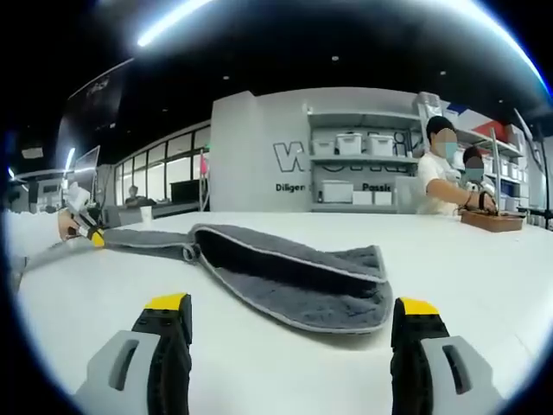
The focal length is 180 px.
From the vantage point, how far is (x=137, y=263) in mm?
276

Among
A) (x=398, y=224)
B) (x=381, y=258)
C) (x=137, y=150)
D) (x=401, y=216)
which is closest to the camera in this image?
(x=381, y=258)

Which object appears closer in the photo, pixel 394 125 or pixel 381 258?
pixel 381 258

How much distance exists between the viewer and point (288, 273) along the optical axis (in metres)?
0.227

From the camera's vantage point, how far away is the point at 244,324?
0.512ft

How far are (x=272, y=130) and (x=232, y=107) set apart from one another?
2.913 ft

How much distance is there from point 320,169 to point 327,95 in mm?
1256

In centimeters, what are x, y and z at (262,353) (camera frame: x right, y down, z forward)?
(-2.0, 11.3, 11.9)

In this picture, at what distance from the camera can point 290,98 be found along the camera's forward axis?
8.353 ft

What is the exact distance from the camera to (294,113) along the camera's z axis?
257.0cm

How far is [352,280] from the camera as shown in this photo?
0.190m

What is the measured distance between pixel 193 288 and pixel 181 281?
0.114 ft

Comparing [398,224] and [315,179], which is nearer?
[398,224]

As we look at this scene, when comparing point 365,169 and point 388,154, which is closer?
point 388,154

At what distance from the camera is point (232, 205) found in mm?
2931

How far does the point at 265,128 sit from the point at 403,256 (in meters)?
2.867

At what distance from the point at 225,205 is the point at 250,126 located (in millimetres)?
1359

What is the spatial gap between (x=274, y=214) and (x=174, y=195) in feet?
12.934

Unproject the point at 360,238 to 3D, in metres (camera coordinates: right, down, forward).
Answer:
(0.201, 0.061, 0.469)

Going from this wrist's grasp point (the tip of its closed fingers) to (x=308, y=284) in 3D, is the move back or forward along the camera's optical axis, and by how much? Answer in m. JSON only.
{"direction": "forward", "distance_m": 0.089}

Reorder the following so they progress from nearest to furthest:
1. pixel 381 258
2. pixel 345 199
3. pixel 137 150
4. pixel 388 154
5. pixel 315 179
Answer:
pixel 381 258
pixel 388 154
pixel 345 199
pixel 315 179
pixel 137 150

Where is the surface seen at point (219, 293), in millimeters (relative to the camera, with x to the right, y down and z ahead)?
(-88, 102, 214)

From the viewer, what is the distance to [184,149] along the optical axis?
12.474 ft

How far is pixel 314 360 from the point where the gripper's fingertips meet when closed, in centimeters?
6.2

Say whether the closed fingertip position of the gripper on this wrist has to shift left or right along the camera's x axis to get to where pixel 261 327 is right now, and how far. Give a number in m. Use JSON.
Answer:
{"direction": "left", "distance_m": 0.036}

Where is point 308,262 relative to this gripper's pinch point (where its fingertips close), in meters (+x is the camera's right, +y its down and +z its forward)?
(0.014, 0.000, 0.083)

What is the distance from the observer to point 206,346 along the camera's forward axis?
119mm
